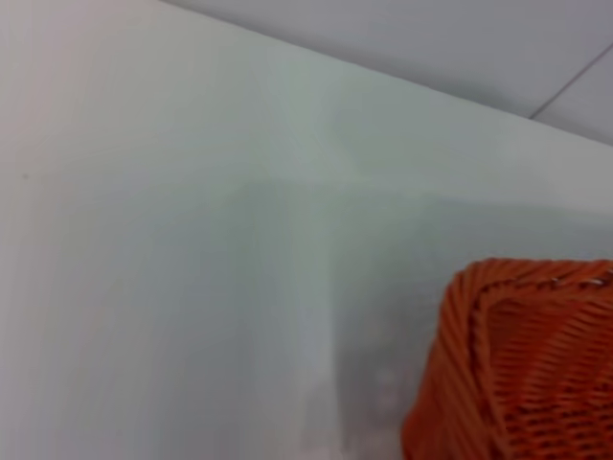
Input: If I'm looking through this camera, how far away is pixel <162, 179>? Report lengths in centimetres. Answer in JSON.
Output: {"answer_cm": 26.6}
Input: Could you check if pixel <532, 204> is closer to the camera than 80 cm? Answer in JSON.
Output: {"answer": true}
Input: Depth to pixel <98, 223>, please. Report lengths in centimetres. Answer in JSON.
Output: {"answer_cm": 24.4}
Input: Ranking pixel <174, 31> and pixel <134, 135> by distance from the camera, which comes out farther? Answer in JSON.
Output: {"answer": "pixel <174, 31>"}
Input: Tell me the distance between pixel <532, 204> and pixel <174, 31>. Report lengths in centimetres. Answer in JSON.
Output: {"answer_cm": 23.5}
Input: From where this photo was taken, how far away is pixel <214, 135>? Report lengths in centimetres. Answer in JSON.
Output: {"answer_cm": 29.0}
Input: So how far away from us is pixel <422, 351> in this picture? Report lengths in centimetres. Answer in JSON.
Output: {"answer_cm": 28.0}
